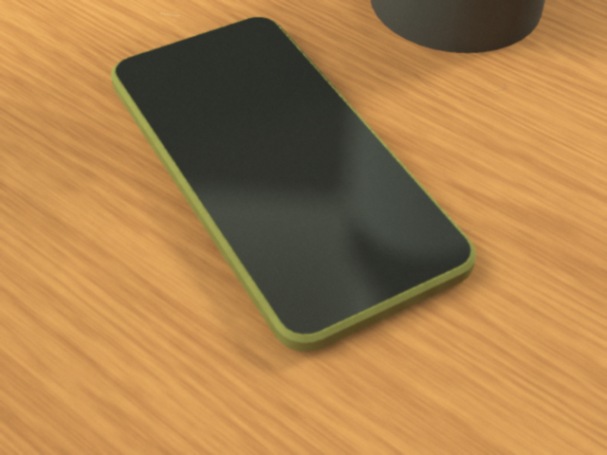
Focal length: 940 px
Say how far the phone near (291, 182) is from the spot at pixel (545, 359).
10.4 cm
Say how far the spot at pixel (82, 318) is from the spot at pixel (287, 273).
6.7 cm
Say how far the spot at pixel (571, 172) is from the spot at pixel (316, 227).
10.1 cm
